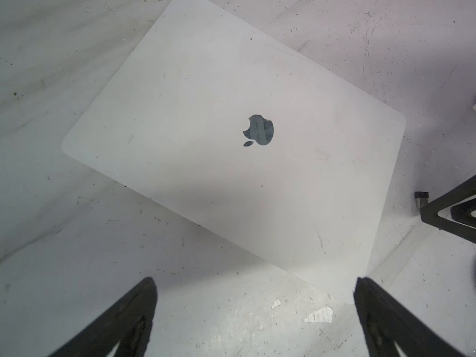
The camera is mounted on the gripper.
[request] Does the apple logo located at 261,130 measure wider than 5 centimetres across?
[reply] no
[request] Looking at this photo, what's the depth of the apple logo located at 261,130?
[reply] approx. 209 millimetres
